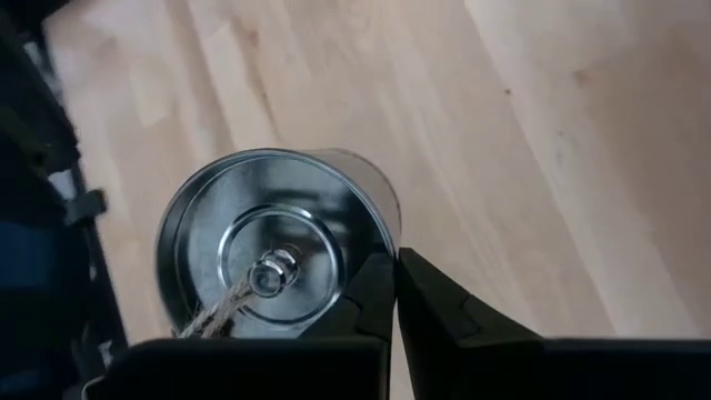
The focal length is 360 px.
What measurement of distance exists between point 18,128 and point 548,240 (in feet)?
0.950

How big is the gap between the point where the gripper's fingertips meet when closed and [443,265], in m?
0.187

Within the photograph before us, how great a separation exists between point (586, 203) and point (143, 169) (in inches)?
16.08

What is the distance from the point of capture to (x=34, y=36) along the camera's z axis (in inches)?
17.00

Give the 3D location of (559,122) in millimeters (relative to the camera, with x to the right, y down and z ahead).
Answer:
(152, -60, 267)

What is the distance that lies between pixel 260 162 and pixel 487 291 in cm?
22.4

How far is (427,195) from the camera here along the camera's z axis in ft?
0.954

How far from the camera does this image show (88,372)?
1.082 feet

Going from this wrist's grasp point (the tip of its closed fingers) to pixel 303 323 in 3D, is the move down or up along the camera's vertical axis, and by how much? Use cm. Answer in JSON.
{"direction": "down", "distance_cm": 2.0}

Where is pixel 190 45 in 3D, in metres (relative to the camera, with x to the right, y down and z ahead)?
(-0.172, -0.163, 0.366)

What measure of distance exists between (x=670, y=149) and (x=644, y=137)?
0.058 ft

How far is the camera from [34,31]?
0.432m

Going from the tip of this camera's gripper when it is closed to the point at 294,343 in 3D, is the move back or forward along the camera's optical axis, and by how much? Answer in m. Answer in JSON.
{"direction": "back", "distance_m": 0.075}

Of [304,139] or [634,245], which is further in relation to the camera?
[304,139]

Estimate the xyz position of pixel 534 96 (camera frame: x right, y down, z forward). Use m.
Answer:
(0.136, -0.082, 0.273)

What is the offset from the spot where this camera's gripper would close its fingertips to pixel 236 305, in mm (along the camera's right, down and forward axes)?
(-49, 14, 3)

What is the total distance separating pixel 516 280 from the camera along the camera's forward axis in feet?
0.882

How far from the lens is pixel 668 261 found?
0.243 m

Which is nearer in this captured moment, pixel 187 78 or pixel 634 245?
pixel 634 245

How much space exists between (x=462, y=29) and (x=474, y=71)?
3.8cm

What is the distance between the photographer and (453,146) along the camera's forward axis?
287mm

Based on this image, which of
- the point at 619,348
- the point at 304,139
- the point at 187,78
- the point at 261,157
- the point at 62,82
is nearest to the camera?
the point at 619,348

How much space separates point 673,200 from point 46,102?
33.8cm

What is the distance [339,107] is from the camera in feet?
1.038

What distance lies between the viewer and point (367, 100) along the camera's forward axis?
31.0 centimetres

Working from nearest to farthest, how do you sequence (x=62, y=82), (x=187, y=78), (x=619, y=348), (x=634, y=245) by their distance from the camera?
(x=619, y=348) < (x=634, y=245) < (x=187, y=78) < (x=62, y=82)

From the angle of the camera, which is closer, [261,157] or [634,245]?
[261,157]
